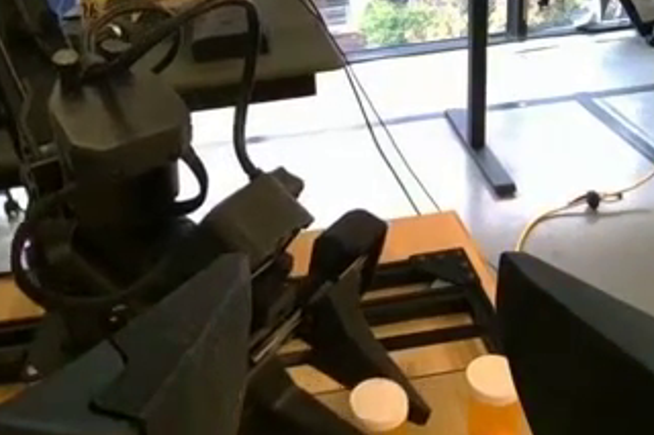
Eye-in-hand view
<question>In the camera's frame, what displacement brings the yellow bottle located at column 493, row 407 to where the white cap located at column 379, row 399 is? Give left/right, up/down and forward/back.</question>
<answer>Left 2.1 inches, up 0.2 inches, back 0.2 inches</answer>
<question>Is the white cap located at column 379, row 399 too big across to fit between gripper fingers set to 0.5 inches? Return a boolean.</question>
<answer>True</answer>
